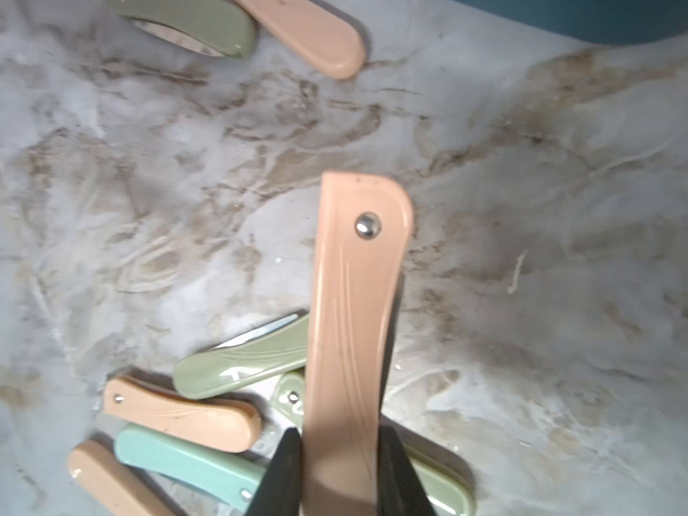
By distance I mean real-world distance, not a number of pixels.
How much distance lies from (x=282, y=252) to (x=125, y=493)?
0.157m

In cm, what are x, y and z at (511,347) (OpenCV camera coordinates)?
(7.0, 3.5, 14.1)

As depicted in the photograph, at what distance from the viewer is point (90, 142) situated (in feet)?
0.666

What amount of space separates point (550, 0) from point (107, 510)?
13.32 inches

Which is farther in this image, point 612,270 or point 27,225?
point 27,225

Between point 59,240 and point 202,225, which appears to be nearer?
point 202,225

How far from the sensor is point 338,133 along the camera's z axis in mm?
160

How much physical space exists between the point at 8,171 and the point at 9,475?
0.641ft

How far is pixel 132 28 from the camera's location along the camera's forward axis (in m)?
0.193

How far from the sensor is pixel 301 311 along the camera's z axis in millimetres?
167

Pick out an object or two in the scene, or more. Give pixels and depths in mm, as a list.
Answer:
- fruit knives (354, 351): 79 mm

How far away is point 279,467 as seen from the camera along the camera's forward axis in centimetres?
7.8

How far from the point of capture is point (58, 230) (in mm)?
212

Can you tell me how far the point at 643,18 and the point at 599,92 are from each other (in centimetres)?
2.5

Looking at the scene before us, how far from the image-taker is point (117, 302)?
0.654 ft

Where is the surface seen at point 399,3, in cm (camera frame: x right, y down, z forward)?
(2.5, -10.8, 15.1)

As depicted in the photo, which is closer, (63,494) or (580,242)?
(580,242)

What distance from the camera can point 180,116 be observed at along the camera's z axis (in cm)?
18.5
